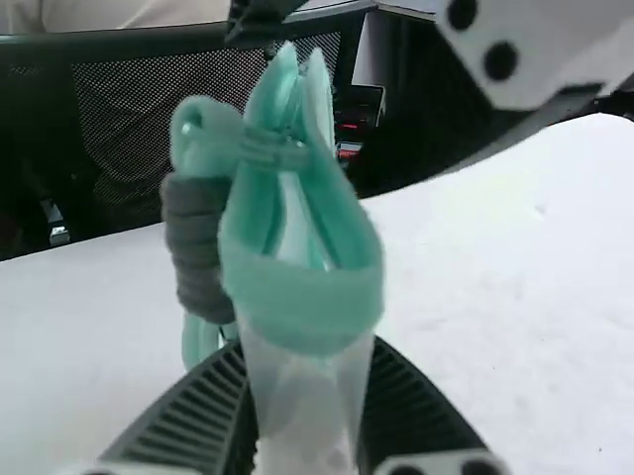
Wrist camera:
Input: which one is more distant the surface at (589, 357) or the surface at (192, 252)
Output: The surface at (589, 357).
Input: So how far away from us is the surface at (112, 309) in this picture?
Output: 301 millimetres.
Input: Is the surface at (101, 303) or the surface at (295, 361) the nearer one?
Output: The surface at (295, 361).
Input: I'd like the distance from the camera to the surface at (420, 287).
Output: 311 millimetres.
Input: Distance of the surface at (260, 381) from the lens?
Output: 97 millimetres.
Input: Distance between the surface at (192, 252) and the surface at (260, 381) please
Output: 36 millimetres.
